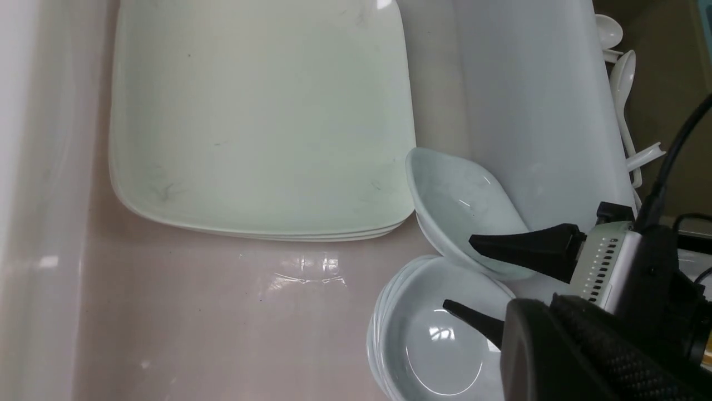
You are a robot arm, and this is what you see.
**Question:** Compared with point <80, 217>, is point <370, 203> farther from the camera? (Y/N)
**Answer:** Y

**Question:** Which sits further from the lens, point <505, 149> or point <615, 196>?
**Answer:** point <505, 149>

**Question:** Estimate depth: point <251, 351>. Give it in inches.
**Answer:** 14.8

